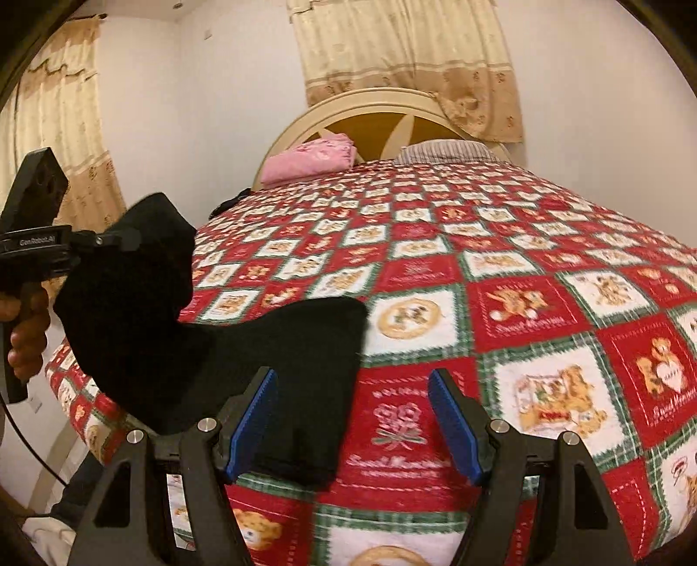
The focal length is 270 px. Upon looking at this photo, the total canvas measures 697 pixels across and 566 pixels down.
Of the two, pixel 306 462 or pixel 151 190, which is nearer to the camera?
pixel 306 462

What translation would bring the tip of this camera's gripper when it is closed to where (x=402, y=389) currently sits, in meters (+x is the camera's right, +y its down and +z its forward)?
(0.032, 0.020, 0.031)

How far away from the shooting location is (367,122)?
4.920ft

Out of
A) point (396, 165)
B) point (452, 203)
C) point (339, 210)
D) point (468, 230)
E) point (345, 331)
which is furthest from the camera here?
point (396, 165)

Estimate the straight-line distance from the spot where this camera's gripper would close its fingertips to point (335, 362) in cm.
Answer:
5.8

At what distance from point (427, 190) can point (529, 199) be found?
0.30 m

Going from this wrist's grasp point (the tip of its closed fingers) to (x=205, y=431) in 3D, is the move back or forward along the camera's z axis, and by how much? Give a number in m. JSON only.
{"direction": "back", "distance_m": 0.059}

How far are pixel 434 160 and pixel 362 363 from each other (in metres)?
1.43

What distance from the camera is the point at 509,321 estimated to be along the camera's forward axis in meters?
0.17

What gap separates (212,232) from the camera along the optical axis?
0.86 m

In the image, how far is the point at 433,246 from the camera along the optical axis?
1.210 ft

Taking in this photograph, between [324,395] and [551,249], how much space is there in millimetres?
329

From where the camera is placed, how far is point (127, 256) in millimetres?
147

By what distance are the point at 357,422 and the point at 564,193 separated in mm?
918

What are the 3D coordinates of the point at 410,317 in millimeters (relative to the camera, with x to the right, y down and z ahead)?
(49, 15, 217)

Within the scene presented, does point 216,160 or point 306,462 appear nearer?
point 306,462

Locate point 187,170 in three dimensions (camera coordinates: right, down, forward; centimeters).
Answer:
(-135.8, -107.9, 173.2)

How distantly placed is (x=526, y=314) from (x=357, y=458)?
0.510 ft

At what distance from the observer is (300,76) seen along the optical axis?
4.591ft

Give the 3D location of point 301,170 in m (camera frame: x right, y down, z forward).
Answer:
(-0.287, -0.744, 1.403)

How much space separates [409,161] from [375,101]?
569 mm

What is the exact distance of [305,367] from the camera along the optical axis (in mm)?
187

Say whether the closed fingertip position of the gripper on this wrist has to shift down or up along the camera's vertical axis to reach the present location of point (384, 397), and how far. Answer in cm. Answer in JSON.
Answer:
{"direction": "down", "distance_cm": 2.5}

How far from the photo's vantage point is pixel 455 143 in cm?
129.4

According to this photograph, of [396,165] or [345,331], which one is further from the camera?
[396,165]

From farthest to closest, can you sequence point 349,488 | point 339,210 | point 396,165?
point 396,165 > point 339,210 > point 349,488

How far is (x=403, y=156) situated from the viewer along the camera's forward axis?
1.38 meters
